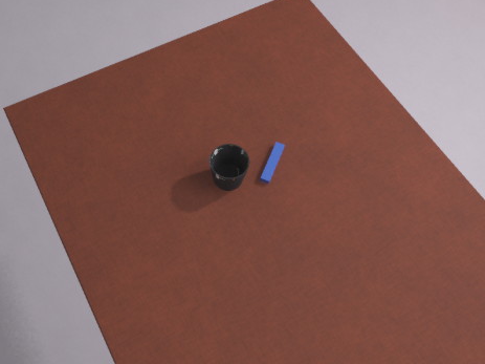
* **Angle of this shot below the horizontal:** 63°
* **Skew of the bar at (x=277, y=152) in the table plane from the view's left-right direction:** 68°
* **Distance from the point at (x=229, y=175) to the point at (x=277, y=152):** 2.9 inches
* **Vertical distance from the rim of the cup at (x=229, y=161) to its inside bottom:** 1.7 inches
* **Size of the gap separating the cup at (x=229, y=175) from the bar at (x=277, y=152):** 0.9 inches
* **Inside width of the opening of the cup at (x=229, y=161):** 1.9 inches
